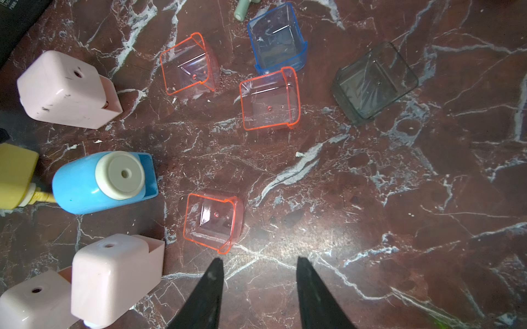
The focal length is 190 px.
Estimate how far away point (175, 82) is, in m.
0.253
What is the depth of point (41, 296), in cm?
22.4
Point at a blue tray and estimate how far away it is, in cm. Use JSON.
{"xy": [277, 40], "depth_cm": 22.0}
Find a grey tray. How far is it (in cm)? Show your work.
Position in the image: (373, 81)
Opposite edges: (357, 60), (388, 105)
Apparent span = √((388 - 357)² + (105 - 60)²) = 55 px
Physical span ≈ 5.6 cm
Depth = focal length × physical span / apparent span = 190 × 5.6 / 55 = 19.3 cm
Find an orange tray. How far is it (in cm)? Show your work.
Position in the image: (212, 220)
Opposite edges: (210, 248), (216, 197)
Apparent span = √((216 - 210)² + (248 - 197)²) = 51 px
Physical span ≈ 6.2 cm
Depth = focal length × physical span / apparent span = 190 × 6.2 / 51 = 23.1 cm
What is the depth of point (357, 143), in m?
0.200
